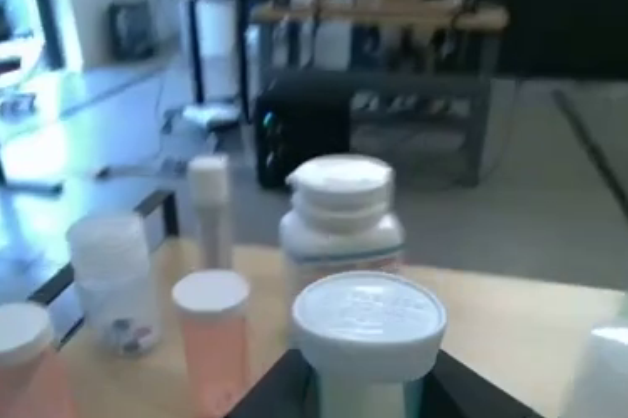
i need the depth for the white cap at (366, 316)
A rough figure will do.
About 9 cm.
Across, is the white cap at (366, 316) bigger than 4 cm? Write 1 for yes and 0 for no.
0
